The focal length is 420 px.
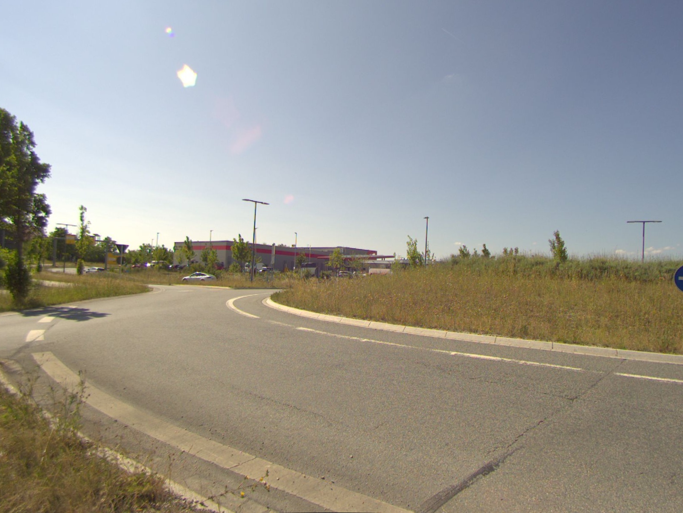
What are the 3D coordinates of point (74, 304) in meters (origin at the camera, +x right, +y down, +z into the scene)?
(-8.49, 1.45, 13.15)

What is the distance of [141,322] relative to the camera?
9329mm

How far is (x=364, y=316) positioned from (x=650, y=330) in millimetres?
5794

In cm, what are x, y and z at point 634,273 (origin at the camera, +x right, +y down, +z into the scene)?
(948, 53, 1382)

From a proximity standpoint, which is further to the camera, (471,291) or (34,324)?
(471,291)

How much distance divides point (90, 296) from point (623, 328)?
16688 mm

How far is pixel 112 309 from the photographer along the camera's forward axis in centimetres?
1182

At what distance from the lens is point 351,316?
1059 centimetres

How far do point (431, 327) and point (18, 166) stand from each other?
47.7ft

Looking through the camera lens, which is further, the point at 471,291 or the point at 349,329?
the point at 471,291

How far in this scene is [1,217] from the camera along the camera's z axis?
43.6 ft

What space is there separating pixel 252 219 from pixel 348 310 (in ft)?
83.5

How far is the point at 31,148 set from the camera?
1413 cm

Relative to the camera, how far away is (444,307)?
11.5m

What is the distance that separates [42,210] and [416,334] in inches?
522

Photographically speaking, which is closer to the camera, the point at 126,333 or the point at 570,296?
the point at 126,333

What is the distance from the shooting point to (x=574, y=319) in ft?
32.0

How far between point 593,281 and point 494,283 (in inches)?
112

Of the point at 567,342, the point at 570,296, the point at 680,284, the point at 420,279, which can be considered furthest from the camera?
the point at 420,279

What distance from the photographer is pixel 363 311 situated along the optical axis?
37.1 feet

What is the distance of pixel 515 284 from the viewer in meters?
12.6

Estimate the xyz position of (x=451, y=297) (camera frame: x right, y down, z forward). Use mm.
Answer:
(3256, 1165, 12485)

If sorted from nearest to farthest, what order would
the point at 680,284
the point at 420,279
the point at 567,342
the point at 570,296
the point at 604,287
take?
1. the point at 567,342
2. the point at 680,284
3. the point at 570,296
4. the point at 604,287
5. the point at 420,279
